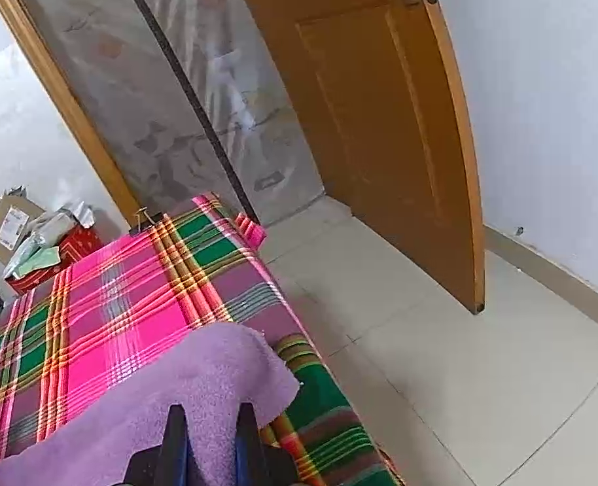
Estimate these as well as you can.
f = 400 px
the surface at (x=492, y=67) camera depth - 922 mm
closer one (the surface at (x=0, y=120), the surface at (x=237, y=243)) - the surface at (x=237, y=243)
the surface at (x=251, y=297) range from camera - 290 mm
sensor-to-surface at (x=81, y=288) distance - 402 mm
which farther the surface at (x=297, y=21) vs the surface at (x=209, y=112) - the surface at (x=209, y=112)
